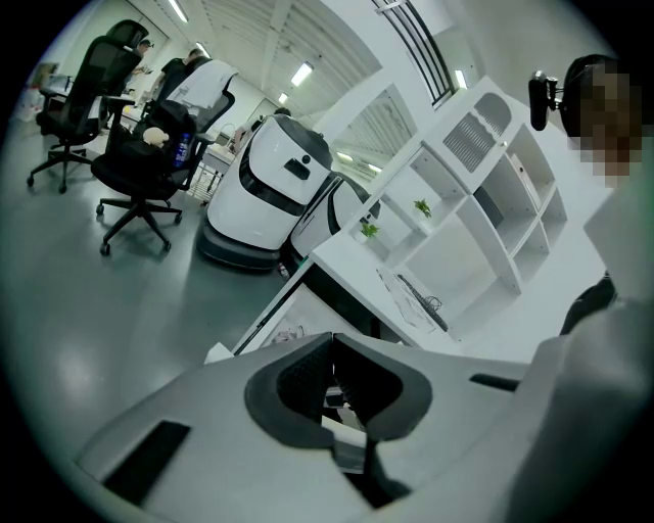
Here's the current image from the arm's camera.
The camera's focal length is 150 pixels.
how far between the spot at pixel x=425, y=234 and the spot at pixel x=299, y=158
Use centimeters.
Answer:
Approx. 77.0 centimeters.
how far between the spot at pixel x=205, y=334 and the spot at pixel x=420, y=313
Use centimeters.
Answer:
Approx. 95.9 centimeters.
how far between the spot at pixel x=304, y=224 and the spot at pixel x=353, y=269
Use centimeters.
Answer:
Approx. 111.4 centimeters.
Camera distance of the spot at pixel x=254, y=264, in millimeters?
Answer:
Approx. 1087 millimeters.
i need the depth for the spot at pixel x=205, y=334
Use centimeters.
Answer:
Approx. 62.2 centimeters.
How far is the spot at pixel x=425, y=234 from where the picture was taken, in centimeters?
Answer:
Approx. 57.3 centimeters.
